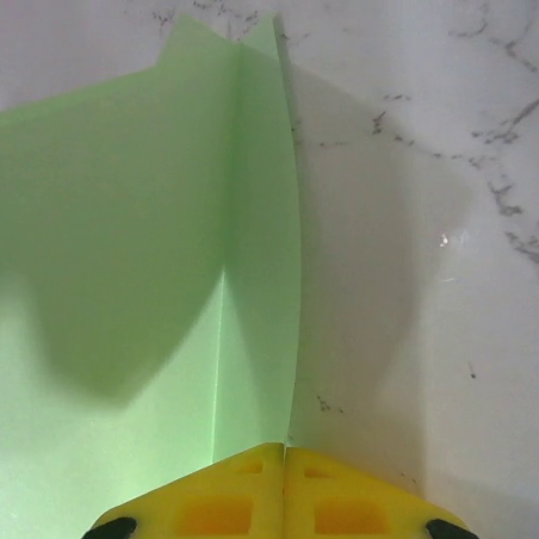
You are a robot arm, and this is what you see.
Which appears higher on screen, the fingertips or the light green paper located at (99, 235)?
the light green paper located at (99, 235)

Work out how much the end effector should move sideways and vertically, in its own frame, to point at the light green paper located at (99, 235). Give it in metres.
0.036 metres left; 0.043 metres up

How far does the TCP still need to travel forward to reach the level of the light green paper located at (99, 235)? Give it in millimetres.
approximately 17 millimetres

